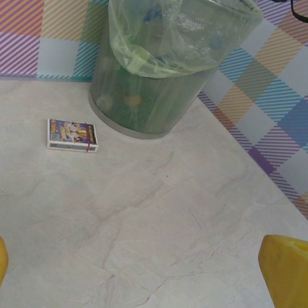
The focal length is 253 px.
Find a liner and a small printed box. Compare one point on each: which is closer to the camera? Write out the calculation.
Liner: pixel (153, 58), depth ≈ 39.3 cm
Small printed box: pixel (71, 135), depth ≈ 44.5 cm
Compare the depths: 39.3 < 44.5
Closer: liner
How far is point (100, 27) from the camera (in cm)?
55.9
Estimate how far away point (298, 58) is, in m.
0.612
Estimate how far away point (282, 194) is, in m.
0.595
